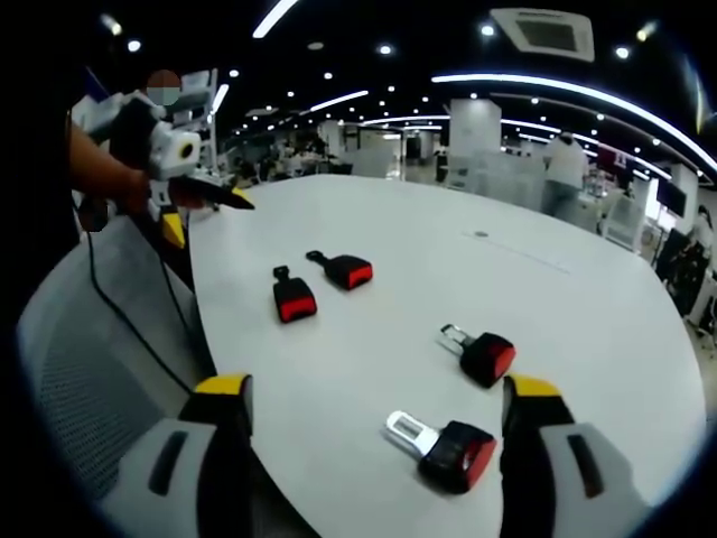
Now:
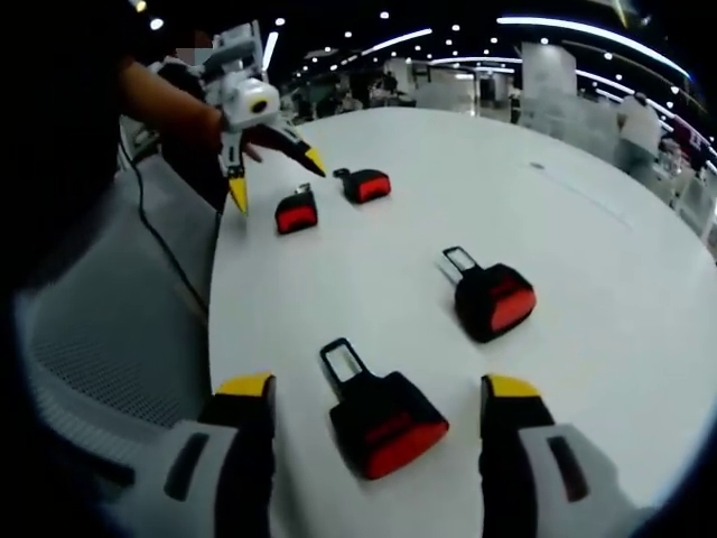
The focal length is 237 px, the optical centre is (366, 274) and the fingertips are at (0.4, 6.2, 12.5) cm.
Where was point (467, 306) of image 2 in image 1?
[472, 366]
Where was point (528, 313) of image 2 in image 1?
[512, 361]
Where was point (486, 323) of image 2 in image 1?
[492, 374]
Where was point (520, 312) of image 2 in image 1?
[508, 363]
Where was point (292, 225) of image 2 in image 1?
[294, 315]
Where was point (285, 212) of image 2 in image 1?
[285, 302]
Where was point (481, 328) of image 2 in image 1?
[488, 378]
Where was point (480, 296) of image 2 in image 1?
[481, 357]
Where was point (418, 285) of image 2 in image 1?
[428, 358]
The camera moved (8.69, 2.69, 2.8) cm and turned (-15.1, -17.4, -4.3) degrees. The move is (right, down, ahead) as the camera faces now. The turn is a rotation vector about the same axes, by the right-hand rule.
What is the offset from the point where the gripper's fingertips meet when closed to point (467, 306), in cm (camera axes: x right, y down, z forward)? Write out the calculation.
Same point in image 1: (472, 366)
Lens distortion: too large to triangulate
Depth ≈ 15.0 cm
Right of the camera ≈ 6.9 cm
Down from the camera ≈ 2.1 cm
Offset = (right, down, depth) - fingertips = (6.9, 2.1, 15.0) - (0.4, 6.2, 12.5) = (6.5, -4.1, 2.5) cm
Between the fingers? no
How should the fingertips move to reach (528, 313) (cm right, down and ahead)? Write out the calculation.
Same point in image 1: (512, 361)
Lens distortion: too large to triangulate
Depth ≈ 13.7 cm
Right of the camera ≈ 11.4 cm
Down from the camera ≈ 2.7 cm
Offset = (right, down, depth) - fingertips = (11.4, 2.7, 13.7) - (0.4, 6.2, 12.5) = (11.0, -3.5, 1.2) cm
Between the fingers? no
